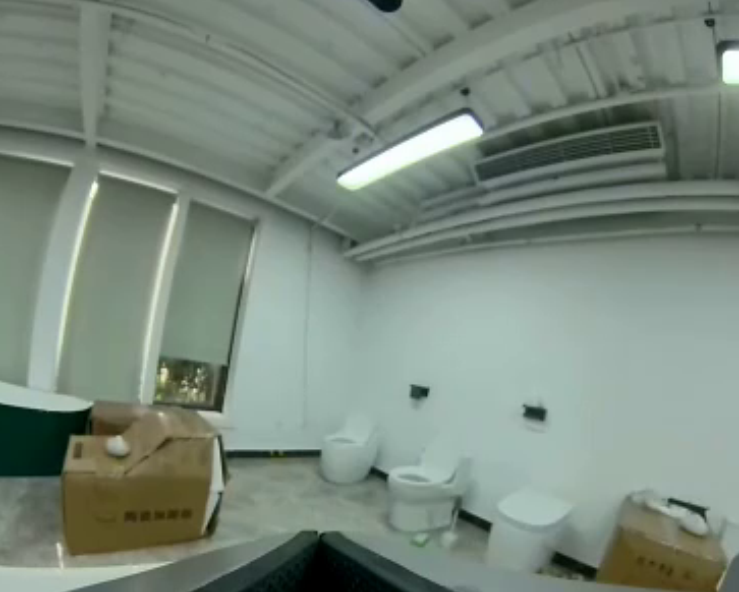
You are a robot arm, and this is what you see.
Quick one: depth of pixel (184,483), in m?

The depth is 1.092 metres.

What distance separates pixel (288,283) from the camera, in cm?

Around 317.4 centimetres.

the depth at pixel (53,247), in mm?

Its depth is about 1738 millimetres.

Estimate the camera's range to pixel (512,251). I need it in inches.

It's about 106.2 inches away.

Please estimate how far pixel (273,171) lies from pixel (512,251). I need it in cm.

It's about 220.4 centimetres.

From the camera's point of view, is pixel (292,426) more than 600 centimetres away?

No.

